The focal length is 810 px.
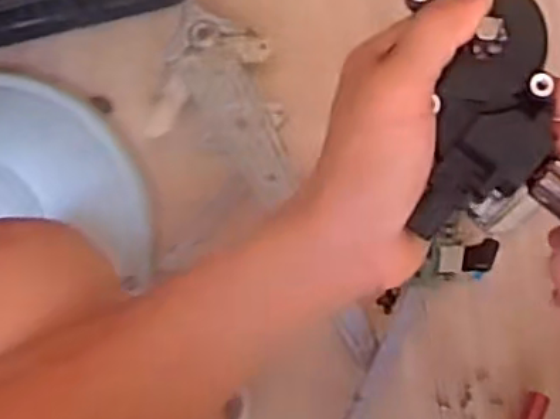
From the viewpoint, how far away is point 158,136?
0.903 m

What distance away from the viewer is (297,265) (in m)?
0.339

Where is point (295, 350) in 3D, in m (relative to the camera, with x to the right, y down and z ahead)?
(0.018, 0.143, 0.830)

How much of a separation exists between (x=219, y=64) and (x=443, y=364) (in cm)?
40.1

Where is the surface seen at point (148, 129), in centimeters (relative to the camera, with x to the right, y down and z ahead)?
(-14.2, -8.8, 90.8)

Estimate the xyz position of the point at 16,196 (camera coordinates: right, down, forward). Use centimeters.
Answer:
(-27.3, -1.5, 88.7)

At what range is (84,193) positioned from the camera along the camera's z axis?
89.3 centimetres

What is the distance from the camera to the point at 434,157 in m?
0.333

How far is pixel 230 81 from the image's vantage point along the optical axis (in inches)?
34.84

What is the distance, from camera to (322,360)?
2.728 feet

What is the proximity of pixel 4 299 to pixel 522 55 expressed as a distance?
27.3 centimetres

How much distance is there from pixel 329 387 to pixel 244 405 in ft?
0.287

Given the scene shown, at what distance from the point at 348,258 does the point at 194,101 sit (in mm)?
584

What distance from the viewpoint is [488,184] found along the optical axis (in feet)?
1.081

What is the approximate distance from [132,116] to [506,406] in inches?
20.11

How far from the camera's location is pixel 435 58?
12.62 inches

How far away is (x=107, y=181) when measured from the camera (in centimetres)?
89.7
